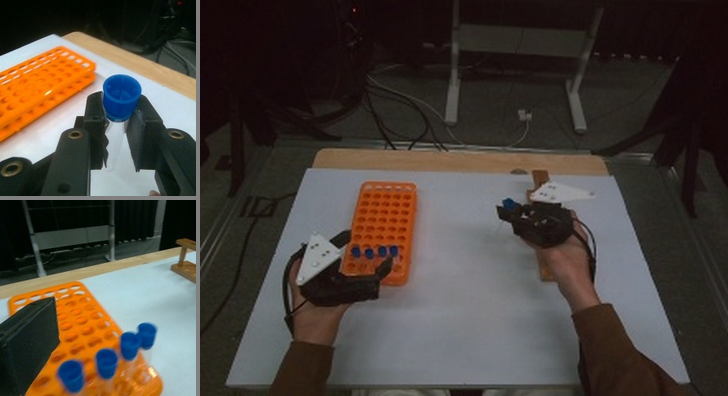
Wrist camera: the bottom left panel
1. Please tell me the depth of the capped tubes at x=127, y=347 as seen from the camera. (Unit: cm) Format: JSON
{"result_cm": 13}
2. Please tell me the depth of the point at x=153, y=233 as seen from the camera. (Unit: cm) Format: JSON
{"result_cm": 267}
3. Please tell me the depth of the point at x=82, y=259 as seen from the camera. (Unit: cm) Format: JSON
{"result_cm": 207}
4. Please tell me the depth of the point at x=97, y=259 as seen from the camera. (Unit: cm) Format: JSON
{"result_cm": 206}
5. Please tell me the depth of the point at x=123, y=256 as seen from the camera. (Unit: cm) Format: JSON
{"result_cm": 214}
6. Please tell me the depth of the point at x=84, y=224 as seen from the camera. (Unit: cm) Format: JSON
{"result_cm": 200}
